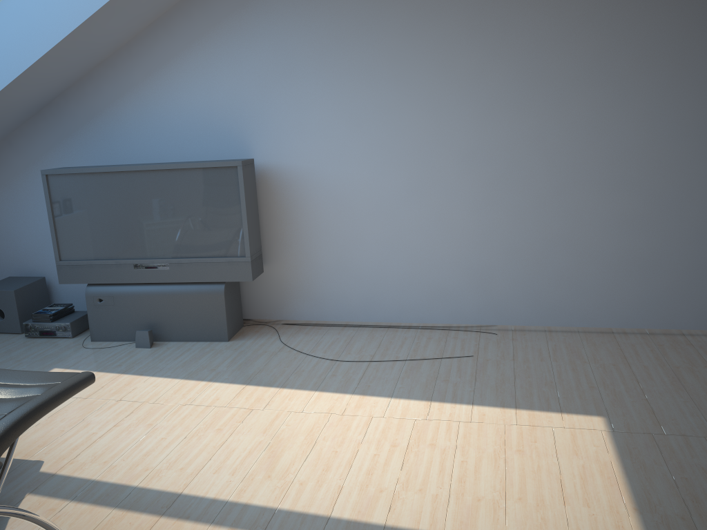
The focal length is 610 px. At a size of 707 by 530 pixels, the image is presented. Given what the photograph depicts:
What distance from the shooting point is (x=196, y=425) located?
3583 millimetres

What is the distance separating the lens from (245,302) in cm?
539

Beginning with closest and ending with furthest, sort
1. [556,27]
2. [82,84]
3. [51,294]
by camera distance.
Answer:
[556,27]
[82,84]
[51,294]

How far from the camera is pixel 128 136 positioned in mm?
5288

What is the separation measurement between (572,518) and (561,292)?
7.96 ft

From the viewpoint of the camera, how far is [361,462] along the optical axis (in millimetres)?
3101

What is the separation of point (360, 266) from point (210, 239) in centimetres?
124

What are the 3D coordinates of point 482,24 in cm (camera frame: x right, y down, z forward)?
(93, -174, 444)

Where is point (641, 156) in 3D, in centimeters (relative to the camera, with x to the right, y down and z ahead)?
(206, -78, 440)

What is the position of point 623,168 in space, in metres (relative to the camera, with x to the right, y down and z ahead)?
(1.96, -0.70, 4.44)

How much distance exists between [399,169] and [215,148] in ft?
5.15

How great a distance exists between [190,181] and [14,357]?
2.00 metres

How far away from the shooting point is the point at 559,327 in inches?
189

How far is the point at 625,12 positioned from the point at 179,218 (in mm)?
3594

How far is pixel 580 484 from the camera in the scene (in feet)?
9.25

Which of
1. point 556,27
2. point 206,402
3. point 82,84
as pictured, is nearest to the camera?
point 206,402

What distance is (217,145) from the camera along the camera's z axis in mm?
5121

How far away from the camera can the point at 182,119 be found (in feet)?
16.9

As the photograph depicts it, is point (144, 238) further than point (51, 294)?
No

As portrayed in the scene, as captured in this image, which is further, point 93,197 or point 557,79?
point 93,197

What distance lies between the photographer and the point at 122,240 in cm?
498

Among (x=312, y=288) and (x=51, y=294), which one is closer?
(x=312, y=288)

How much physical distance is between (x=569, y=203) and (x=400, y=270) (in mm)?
1398
